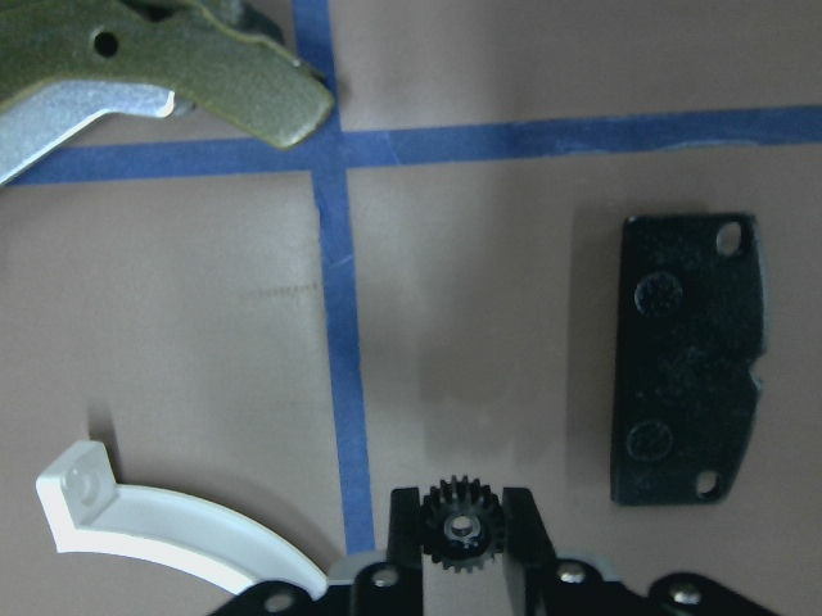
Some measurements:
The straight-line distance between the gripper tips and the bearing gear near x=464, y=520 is 5 mm.
